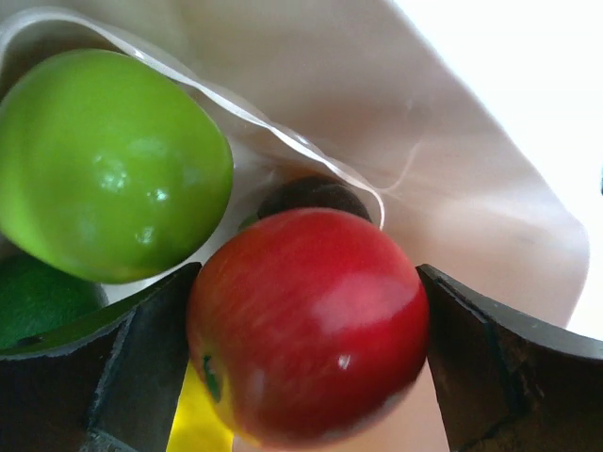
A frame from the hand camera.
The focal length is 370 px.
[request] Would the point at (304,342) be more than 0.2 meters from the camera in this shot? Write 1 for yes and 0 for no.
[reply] 0
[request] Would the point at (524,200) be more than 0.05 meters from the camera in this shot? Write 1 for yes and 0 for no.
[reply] 1
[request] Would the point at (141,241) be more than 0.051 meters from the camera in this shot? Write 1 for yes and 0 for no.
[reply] 1
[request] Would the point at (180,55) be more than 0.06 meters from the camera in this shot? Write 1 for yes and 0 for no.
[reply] 1
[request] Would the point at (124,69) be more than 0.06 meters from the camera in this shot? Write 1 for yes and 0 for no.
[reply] 1
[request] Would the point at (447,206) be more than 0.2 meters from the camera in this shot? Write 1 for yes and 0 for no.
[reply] 0
